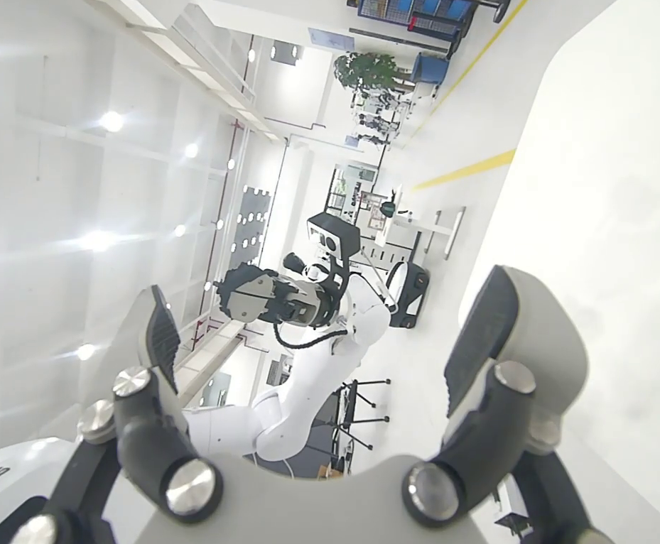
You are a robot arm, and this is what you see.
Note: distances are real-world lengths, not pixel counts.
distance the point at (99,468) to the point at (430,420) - 2.56 m
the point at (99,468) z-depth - 0.07 m
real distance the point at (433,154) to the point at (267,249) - 5.19 m
